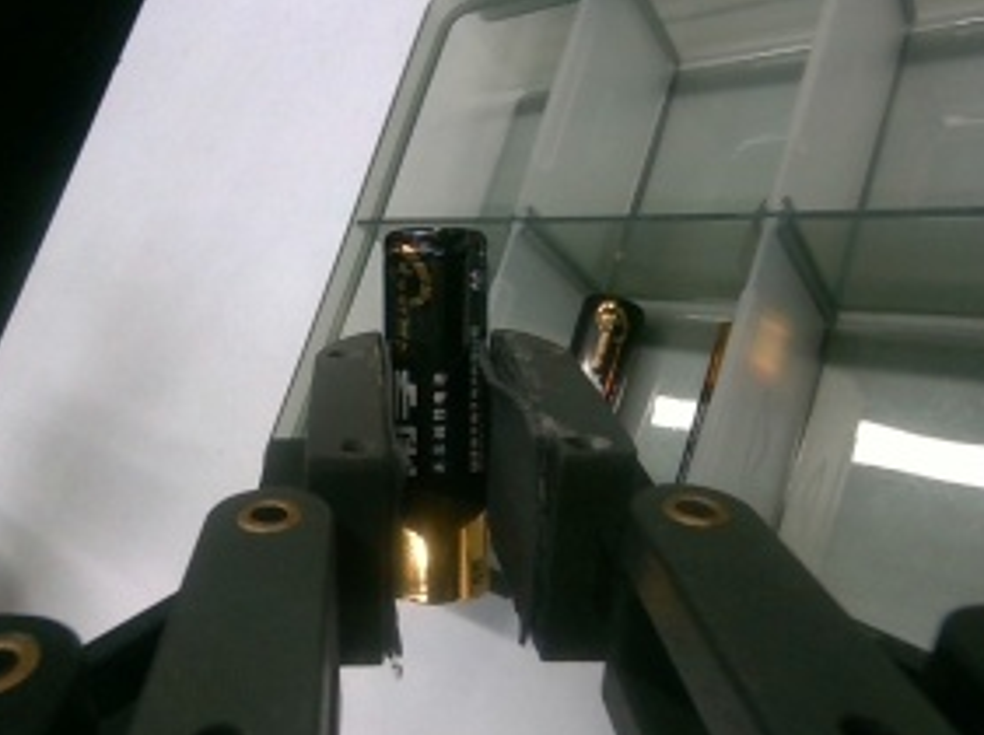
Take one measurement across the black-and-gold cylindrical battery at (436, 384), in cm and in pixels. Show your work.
Actual size ≈ 5.0 cm
Endpoints: (435, 228), (439, 599)
Size in pixels = √((439 − 435)² + (599 − 228)²) = 371 px
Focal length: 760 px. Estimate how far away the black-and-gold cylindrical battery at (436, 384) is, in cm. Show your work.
Depth = focal length × actual size ÷ size in pixels = 760 × 5.0 ÷ 371 = 10.2 cm
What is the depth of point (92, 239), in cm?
38.2
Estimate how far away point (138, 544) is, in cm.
27.2
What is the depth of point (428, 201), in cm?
19.2
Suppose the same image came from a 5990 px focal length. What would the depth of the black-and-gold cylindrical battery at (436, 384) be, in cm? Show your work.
Depth = focal length × actual size ÷ size in pixels = 5990 × 5.0 ÷ 371 = 80.7 cm
